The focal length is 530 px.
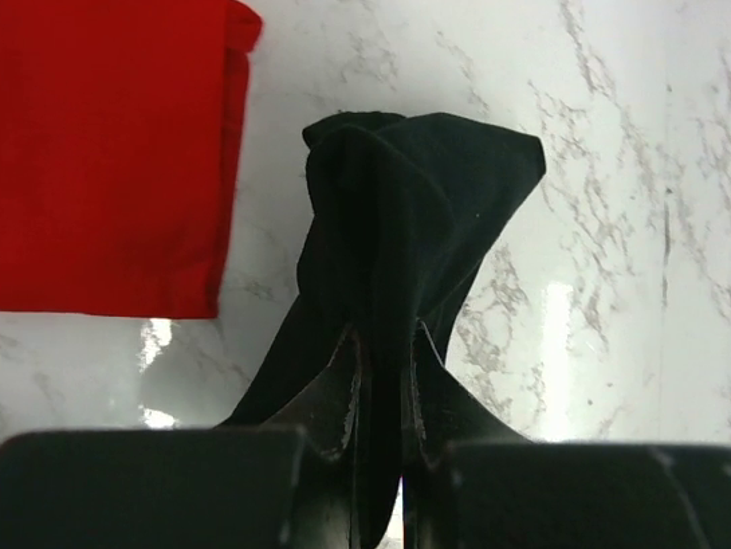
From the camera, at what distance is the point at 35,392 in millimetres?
311

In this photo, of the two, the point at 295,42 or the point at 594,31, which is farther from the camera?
the point at 594,31

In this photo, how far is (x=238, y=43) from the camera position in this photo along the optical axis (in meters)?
0.307

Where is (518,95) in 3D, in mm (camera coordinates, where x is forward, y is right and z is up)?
(376, 112, 131)

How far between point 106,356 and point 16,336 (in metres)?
0.048

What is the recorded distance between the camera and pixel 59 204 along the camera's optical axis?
0.283m

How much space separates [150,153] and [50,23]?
8.0cm

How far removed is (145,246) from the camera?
29.9cm

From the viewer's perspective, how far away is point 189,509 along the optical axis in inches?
1.25

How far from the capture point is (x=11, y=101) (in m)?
0.274

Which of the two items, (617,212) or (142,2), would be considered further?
(617,212)

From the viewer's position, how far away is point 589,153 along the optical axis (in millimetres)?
395

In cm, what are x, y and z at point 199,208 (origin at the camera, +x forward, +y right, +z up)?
(30.3, -9.4, 3.8)

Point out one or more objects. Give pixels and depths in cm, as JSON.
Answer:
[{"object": "red t-shirt", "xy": [86, 116], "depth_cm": 28.1}, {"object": "black t-shirt", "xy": [408, 230], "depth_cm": 14.4}]

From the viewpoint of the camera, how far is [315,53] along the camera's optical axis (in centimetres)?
33.7

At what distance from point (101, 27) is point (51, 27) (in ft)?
0.077

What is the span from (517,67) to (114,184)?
27.9cm

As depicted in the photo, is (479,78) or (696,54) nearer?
(479,78)
